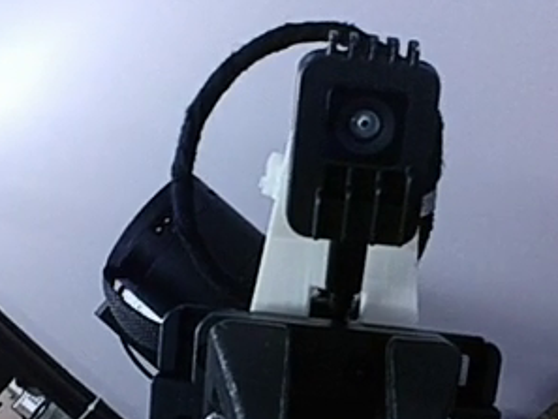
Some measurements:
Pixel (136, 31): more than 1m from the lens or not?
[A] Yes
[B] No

B

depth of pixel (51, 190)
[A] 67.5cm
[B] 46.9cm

A

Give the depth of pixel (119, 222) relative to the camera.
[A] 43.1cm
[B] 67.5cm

B

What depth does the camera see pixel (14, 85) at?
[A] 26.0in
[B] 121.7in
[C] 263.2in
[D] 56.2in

A

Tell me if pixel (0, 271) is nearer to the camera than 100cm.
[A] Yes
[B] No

A

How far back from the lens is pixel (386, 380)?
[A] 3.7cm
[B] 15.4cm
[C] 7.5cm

B

